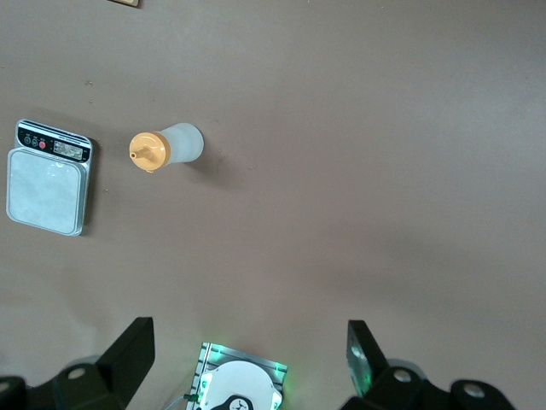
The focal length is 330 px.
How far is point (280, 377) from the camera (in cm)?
73.6
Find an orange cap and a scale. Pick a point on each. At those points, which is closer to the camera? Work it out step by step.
Orange cap: at (148, 147), depth: about 45.0 cm
Scale: at (49, 158), depth: about 61.0 cm
Depths: 45.0 < 61.0
Closer to the camera: orange cap
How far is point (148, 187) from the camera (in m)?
0.641
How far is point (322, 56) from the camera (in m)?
0.553
